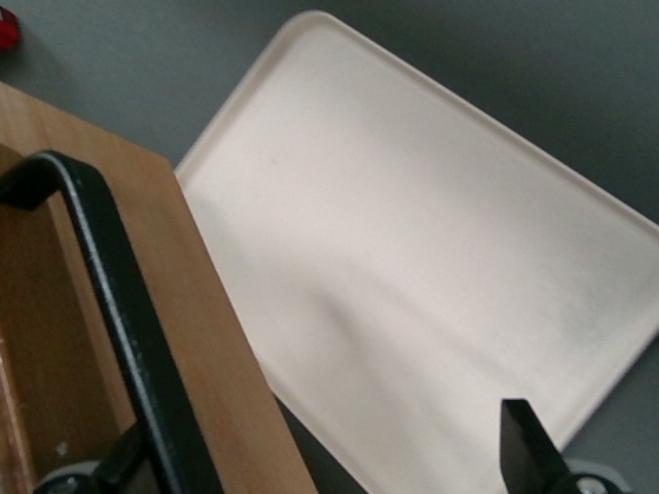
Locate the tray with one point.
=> (446, 295)
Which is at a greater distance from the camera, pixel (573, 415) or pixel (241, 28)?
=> pixel (241, 28)
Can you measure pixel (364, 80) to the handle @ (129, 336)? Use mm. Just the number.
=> 363
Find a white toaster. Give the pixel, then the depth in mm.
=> not found
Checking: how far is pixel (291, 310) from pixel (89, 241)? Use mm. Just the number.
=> 301
